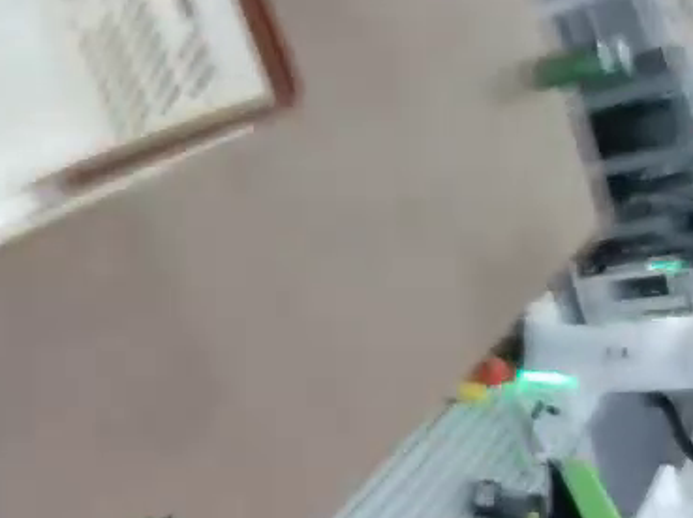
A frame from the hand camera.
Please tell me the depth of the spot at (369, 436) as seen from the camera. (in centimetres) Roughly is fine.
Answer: 64 centimetres.
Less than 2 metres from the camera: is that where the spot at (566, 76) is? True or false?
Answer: True.
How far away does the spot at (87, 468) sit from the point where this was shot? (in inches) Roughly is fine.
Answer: 17 inches.
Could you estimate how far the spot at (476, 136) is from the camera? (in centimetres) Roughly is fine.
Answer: 84 centimetres.
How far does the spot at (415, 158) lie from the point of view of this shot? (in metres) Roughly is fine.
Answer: 0.74 metres.
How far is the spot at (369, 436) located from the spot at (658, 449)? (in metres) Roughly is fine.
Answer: 3.31 metres.
